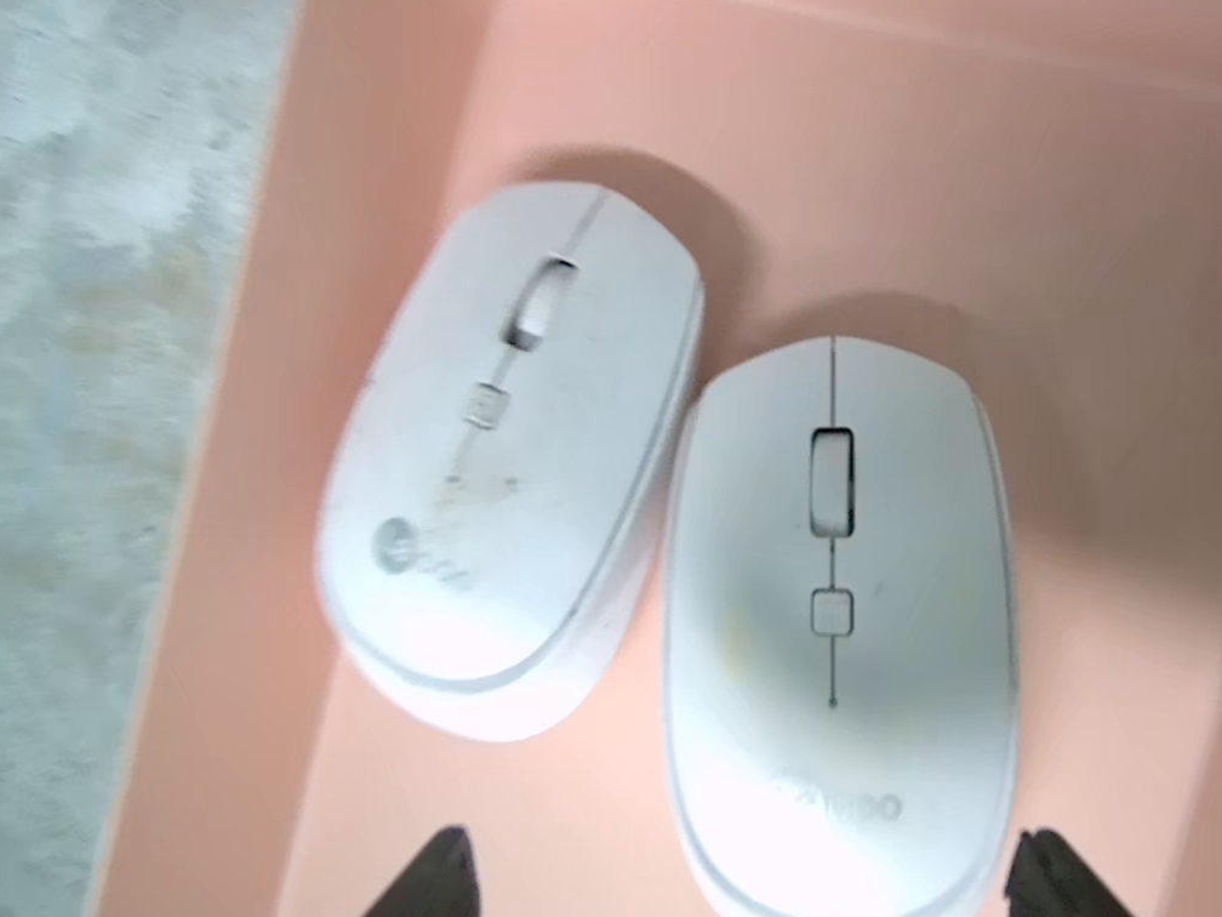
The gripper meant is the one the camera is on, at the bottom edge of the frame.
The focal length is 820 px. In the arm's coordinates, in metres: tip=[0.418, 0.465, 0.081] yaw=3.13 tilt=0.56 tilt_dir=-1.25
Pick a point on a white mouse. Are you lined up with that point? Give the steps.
White mouse: at (838, 553)
Where the gripper would land: (776, 779)
Error right in the image ≈ 0.010 m
Error up in the image ≈ 0.032 m
Image right, in the arm's axes = (cos(yaw), sin(yaw)) = (cos(3.13), sin(3.13)) = (-1.000, 0.012)
Image up, in the arm's axes = (-sin(yaw), cos(yaw)) = (-0.012, -1.000)
Move = error right × image right + error up × image up = 0.010 × (-1.000, 0.012) + 0.032 × (-0.012, -1.000) = (-0.010, -0.032) m
New position = tip + move = (0.418, 0.465) + (-0.010, -0.032) = (0.408, 0.433) m
Distance to move = √((-0.010)² + (-0.032)²) = 0.034 m
Lined up (within 0.02 m)? 0.034 ≥ 0.02, so no
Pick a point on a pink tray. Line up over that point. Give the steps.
Pink tray: at (1161, 138)
Where the gripper would land: (776, 779)
Error right in the image ≈ 0.066 m
Error up in the image ≈ 0.101 m
Image right, in the arm's axes = (cos(yaw), sin(yaw)) = (cos(3.13), sin(3.13)) = (-1.000, 0.012)
Image up, in the arm's axes = (-sin(yaw), cos(yaw)) = (-0.012, -1.000)
Move = error right × image right + error up × image up = 0.066 × (-1.000, 0.012) + 0.101 × (-0.012, -1.000) = (-0.067, -0.100) m
New position = tip + move = (0.418, 0.465) + (-0.067, -0.100) = (0.351, 0.365) m
Distance to move = √((-0.067)² + (-0.100)²) = 0.120 m
Lined up before moving (within 0.02 m)? 0.120 ≥ 0.02, so no
